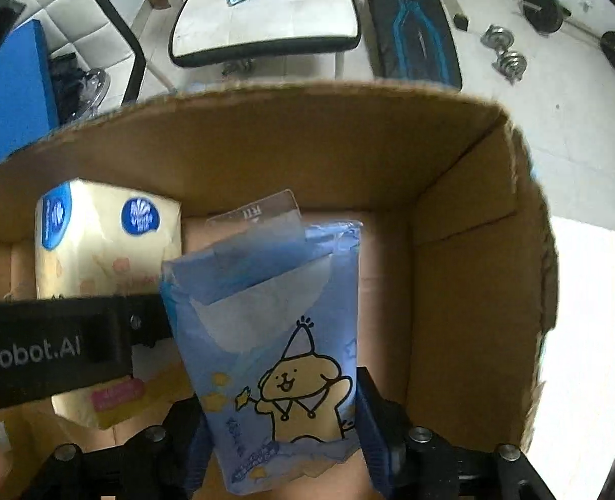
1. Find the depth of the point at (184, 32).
556 mm
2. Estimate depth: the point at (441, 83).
838 mm
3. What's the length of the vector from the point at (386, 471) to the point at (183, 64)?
781 mm
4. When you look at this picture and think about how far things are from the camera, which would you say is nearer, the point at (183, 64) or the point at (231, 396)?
The point at (231, 396)
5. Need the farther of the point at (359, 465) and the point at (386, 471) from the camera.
The point at (359, 465)
